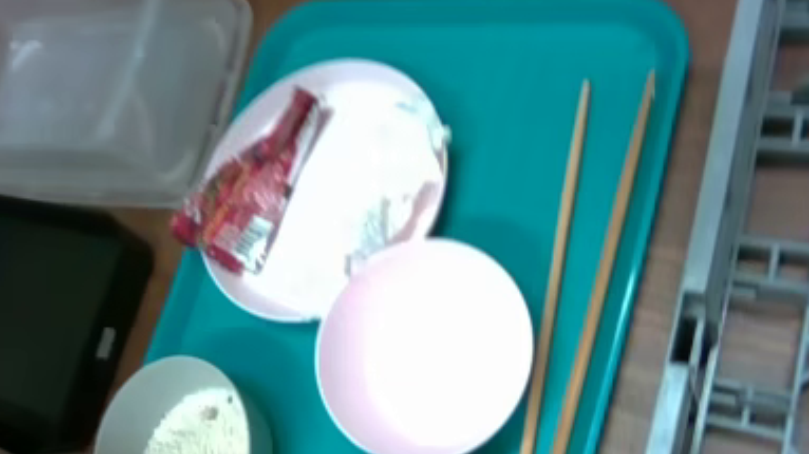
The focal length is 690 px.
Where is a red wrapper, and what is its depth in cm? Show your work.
Pixel: (227, 220)
Edges: (209, 255), (309, 94)
Size in the image = sqrt((309 - 209)^2 + (255 - 94)^2) = 190 px
Physical size: about 12.9 cm
Depth = focal length * physical size / size in the image = 690 * 12.9 / 190 = 46.8 cm
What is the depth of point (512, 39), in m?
0.439
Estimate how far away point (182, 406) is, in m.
0.465
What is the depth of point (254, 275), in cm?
47.3
